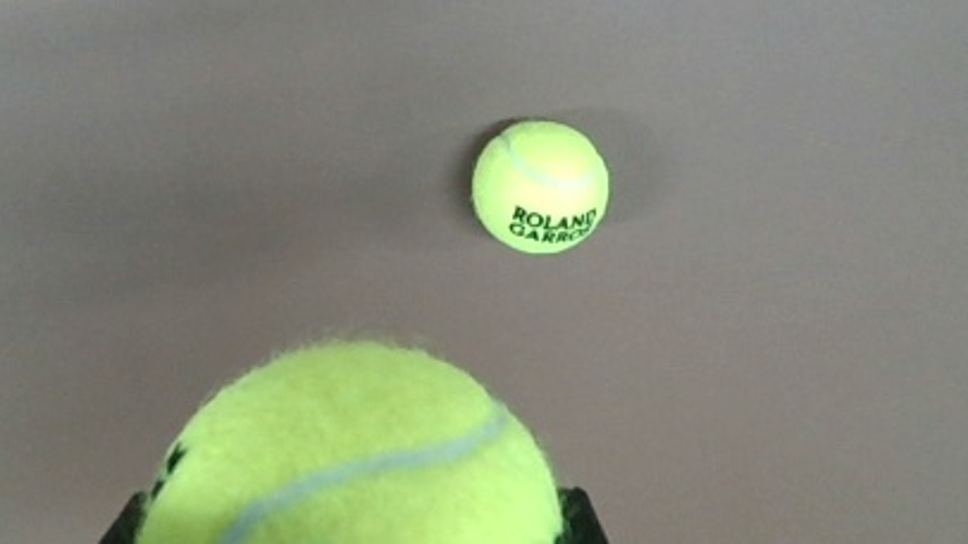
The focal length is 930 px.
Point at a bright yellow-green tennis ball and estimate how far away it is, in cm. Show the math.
Position in the image: (540, 175)
Opposite edges: (473, 186), (606, 186)
Span in pixels = 606 - 473 = 133 px
Actual span: about 6.5 cm
Distance from the camera = focal length * actual span / span in pixels = 930 * 6.5 / 133 = 45.5 cm
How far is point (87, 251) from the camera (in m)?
0.517
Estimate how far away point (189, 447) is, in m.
0.135
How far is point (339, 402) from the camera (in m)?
0.135
